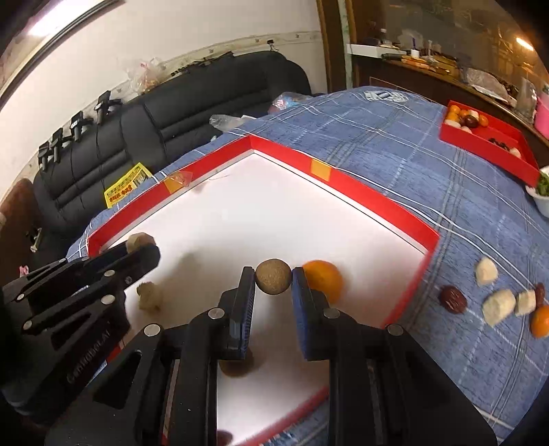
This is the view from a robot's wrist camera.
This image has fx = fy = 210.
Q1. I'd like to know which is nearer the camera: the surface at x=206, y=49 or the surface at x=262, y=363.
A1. surface at x=262, y=363

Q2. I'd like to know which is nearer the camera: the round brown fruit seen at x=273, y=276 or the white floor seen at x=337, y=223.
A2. round brown fruit

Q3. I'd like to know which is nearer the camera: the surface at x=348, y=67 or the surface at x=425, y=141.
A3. surface at x=425, y=141

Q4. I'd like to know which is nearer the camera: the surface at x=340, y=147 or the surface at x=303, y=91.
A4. surface at x=340, y=147

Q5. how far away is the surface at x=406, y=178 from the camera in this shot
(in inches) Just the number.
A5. 8

